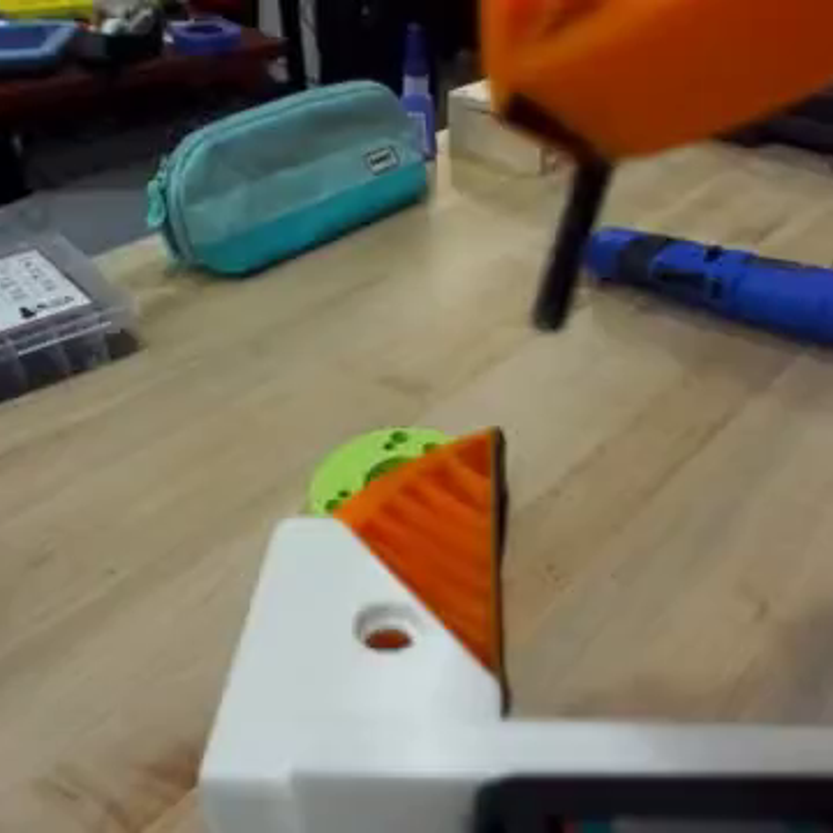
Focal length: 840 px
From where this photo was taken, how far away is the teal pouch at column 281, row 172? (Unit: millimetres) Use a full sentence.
Along the camera's viewing axis, the teal pouch at column 281, row 172 is 619 mm out.

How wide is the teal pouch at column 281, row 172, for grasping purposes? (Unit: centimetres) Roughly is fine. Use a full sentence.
Width-wise, the teal pouch at column 281, row 172 comes in at 10 cm.

